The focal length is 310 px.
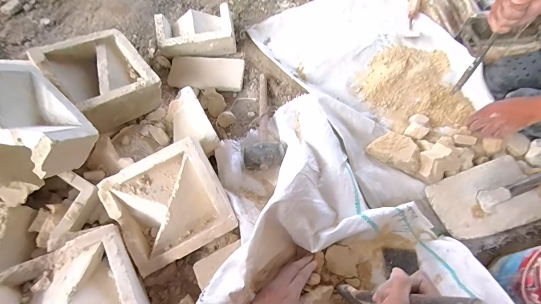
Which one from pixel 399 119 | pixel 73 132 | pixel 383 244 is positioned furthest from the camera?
pixel 399 119

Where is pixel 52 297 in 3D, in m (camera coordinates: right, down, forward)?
(-0.359, 0.240, 0.503)

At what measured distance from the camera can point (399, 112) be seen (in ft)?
2.68

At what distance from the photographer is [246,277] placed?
0.52 m

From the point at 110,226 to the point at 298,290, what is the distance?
0.35 m

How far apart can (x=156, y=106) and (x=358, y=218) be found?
558 millimetres

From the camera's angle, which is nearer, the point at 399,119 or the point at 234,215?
the point at 234,215

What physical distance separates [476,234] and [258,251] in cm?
45.6

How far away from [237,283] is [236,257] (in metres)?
0.05

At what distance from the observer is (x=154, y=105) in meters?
0.78

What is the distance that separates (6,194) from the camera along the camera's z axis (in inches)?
21.41

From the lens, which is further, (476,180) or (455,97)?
(455,97)

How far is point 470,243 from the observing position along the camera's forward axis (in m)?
0.65

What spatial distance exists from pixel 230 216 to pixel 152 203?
15.3cm

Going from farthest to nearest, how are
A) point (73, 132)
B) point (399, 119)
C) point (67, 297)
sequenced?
1. point (399, 119)
2. point (73, 132)
3. point (67, 297)

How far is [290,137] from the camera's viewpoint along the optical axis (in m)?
0.74

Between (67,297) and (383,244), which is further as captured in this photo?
(383,244)

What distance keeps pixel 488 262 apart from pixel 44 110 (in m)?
0.96

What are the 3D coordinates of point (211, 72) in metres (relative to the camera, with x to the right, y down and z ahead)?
(-0.165, -0.222, 0.854)

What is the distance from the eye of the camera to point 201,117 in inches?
27.81

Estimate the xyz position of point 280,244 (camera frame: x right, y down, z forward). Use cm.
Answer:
(2.0, 18.0, 59.5)

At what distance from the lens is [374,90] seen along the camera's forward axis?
0.83 m

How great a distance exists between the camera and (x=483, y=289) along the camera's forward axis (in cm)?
50.4
